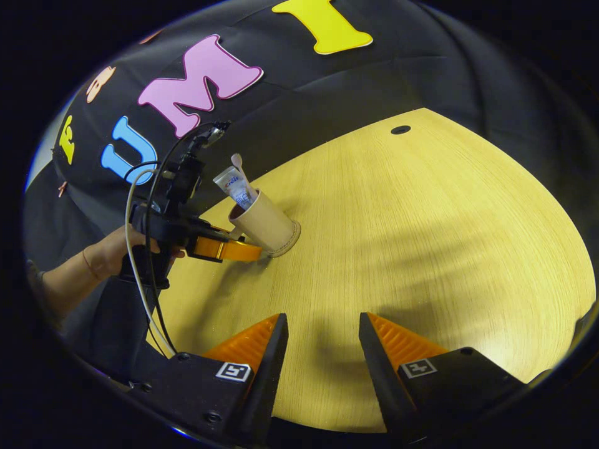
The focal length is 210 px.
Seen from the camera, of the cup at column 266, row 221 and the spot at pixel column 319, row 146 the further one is the spot at pixel column 319, row 146.
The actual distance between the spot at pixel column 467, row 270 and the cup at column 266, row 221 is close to 303 millimeters.
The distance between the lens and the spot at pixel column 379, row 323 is 120 millimeters.
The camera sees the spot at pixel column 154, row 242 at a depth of 228 millimeters.
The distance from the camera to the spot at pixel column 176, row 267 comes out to 642 millimeters.
